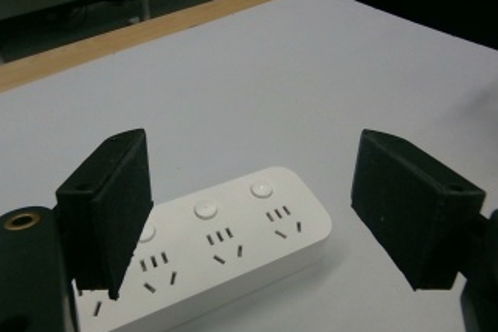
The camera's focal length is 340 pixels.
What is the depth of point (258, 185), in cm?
23.7
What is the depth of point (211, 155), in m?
0.306
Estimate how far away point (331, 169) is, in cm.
29.6
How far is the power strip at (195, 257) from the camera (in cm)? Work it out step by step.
Actual span ~ 7.1 cm
Opposite edges: (171, 202), (217, 306)
Apparent span = sqrt((217 - 171)**2 + (306 - 202)**2) = 114 px
Depth = focal length * actual span / apparent span = 340 * 7.1 / 114 = 21.2 cm
